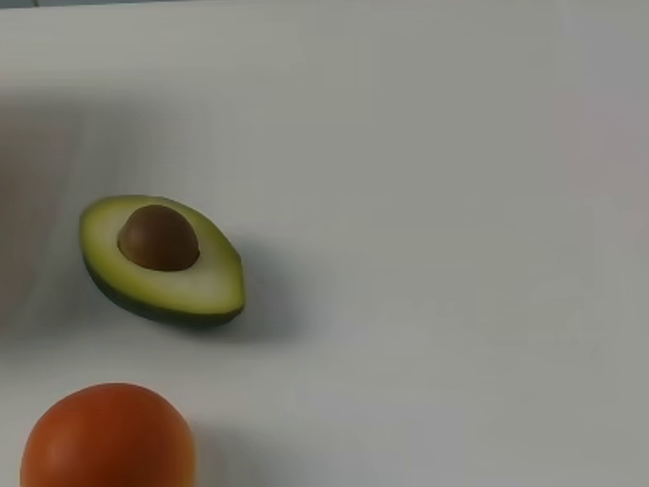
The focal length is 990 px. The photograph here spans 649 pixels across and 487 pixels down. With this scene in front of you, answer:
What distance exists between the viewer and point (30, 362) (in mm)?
480

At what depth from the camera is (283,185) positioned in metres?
0.56

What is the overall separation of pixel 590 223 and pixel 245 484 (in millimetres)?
229

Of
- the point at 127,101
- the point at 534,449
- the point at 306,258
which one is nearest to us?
the point at 534,449

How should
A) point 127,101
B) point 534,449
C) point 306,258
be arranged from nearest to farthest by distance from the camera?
point 534,449, point 306,258, point 127,101

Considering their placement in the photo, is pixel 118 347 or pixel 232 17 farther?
pixel 232 17

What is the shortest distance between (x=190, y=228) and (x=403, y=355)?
11.9 cm

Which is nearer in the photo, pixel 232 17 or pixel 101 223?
pixel 101 223

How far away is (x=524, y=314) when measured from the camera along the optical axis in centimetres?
48.3

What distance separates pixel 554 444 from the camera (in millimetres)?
431

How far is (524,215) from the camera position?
0.53 m

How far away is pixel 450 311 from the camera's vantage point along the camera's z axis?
0.49m

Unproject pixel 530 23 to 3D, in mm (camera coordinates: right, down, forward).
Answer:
(134, -142, 648)

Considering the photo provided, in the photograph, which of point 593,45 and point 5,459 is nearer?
point 5,459

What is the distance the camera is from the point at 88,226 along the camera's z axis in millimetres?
481

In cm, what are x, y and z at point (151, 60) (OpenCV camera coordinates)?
(-11.0, -11.6, 64.4)

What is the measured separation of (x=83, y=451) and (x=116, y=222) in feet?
0.44

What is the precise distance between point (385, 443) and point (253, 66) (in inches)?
11.33

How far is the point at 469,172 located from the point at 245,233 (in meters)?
0.13

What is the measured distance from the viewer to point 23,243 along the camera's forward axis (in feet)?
1.76

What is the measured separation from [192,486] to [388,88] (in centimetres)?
29.3

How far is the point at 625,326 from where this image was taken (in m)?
0.47

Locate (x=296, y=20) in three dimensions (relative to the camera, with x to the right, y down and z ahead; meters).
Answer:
(-0.018, -0.147, 0.665)
